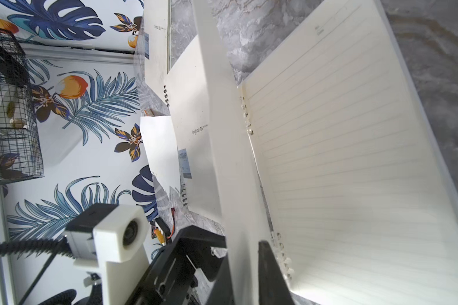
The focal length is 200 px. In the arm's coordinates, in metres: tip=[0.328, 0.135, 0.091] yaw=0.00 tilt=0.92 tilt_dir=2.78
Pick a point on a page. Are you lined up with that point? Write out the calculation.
Page: pixel (363, 201)
Spot straight below the gripper: (339, 201)
Gap right in the picture ~ 0.016 m
Gap up in the picture ~ 0.006 m
Picture right, in the arm's axes = (cos(yaw), sin(yaw)) = (cos(0.00), sin(0.00)) = (1.000, 0.000)
Picture up, in the arm's axes = (-sin(yaw), cos(yaw)) = (0.000, 1.000)
Move = gap right * picture right + gap up * picture up = 0.016 * (1.000, 0.000) + 0.006 * (0.000, 1.000) = (0.016, 0.006) m
Goal = tip + move = (0.328, 0.135) + (0.016, 0.006) = (0.344, 0.141) m
Distance to move = sqrt(0.016**2 + 0.006**2) = 0.017 m
Lined up (within 0.02 m)? 0.017 < 0.02, so yes
